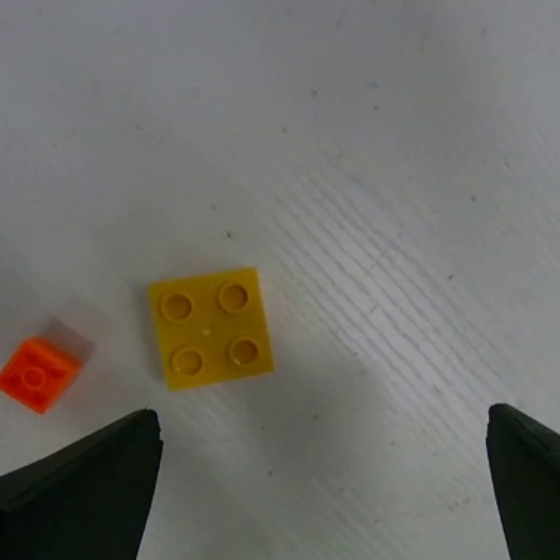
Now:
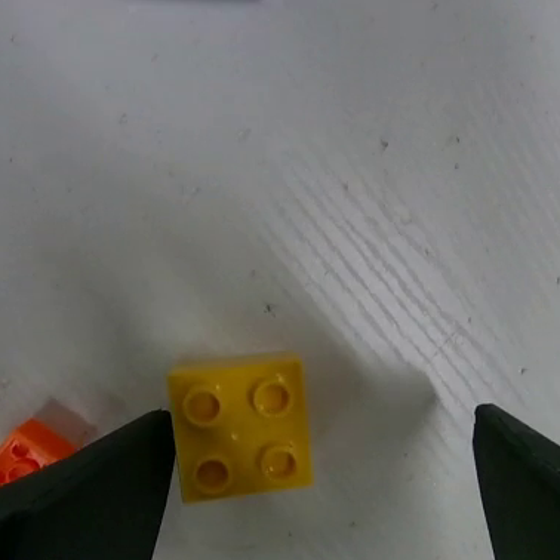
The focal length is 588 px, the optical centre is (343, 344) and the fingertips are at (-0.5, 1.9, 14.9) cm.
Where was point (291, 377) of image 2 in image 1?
[248, 281]
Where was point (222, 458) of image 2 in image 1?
[197, 349]
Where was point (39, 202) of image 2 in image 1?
[31, 156]
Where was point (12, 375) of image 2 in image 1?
[20, 300]
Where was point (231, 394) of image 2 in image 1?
[200, 296]
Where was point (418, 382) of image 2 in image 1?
[361, 291]
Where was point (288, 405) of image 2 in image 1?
[247, 302]
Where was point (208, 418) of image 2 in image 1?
[182, 317]
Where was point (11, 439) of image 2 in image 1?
[23, 347]
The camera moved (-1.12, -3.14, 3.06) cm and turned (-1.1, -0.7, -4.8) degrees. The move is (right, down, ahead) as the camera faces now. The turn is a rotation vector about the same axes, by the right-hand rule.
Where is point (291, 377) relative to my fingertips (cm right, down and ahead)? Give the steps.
Same point in image 1: (248, 281)
Lens distortion: small
With the camera's turn undone = (248, 281) rotated by (1.1, 0.7, 4.8) degrees = (261, 262)
Disparity in y = 262 - 377 = -115 px
Pixels from centre = 262 - 344 = -82 px
Depth = (focal length * move down - pixels from centre * move ahead) / disparity = (588 * (-3.14) - (-82) * 3.06) / (-115) = (-1846.32 - (-250.92)) / (-115) = -1595.4 / (-115) = 13.9 cm
Right of the camera = (x - centre x) * depth / focal length = (291 - 343) * 13.9 / 588 = -1.2 cm
Down from the camera = (y - centre y) * depth / focal length = (377 - 344) * 13.9 / 588 = 0.8 cm
From the fingertips = (right, down, depth) - fingertips = (-1.2, 0.8, 13.9) - (-0.5, 1.9, 14.9) = (-0.7, -1.1, -1.0) cm
Between the fingers? maybe
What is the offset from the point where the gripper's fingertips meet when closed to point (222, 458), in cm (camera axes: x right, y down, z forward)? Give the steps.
Same point in image 1: (197, 349)
Lens distortion: small
With the camera's turn undone = (197, 349) rotated by (1.1, 0.7, 4.8) degrees = (205, 326)
Disparity in y = 326 - 458 = -132 px
Pixels from centre = 326 - 344 = -18 px
Depth = (focal length * move down - pixels from centre * move ahead) / disparity = (588 * (-3.14) - (-18) * 3.06) / (-132) = (-1846.32 - (-55.08)) / (-132) = -1791.24 / (-132) = 13.6 cm
Right of the camera = (x - centre x) * depth / focal length = (222 - 343) * 13.6 / 588 = -2.8 cm
Down from the camera = (y - centre y) * depth / focal length = (458 - 344) * 13.6 / 588 = 2.6 cm
From the fingertips = (right, down, depth) - fingertips = (-2.8, 2.6, 13.6) - (-0.5, 1.9, 14.9) = (-2.3, 0.7, -1.3) cm
Between the fingers? maybe
